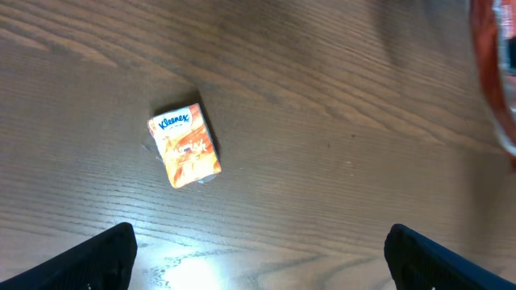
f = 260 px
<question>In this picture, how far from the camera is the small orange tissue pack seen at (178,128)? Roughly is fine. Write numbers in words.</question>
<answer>Twenty-six centimetres.</answer>
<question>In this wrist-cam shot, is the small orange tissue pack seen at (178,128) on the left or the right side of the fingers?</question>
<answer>Left.</answer>
